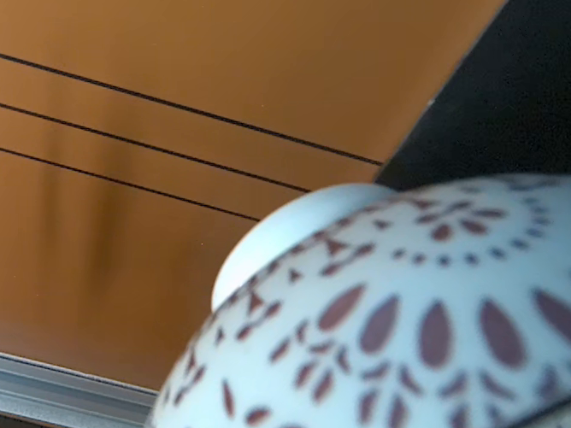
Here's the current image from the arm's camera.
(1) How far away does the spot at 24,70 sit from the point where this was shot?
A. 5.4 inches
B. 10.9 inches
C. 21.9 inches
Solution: B
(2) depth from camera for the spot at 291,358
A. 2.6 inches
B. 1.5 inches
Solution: A
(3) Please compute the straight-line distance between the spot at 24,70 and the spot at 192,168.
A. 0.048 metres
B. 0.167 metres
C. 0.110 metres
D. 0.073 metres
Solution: C
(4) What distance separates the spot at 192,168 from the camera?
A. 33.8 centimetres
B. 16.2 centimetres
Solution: A
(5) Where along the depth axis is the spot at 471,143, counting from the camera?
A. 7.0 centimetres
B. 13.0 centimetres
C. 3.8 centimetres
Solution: B
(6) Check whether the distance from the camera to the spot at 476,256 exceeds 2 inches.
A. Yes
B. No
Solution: A
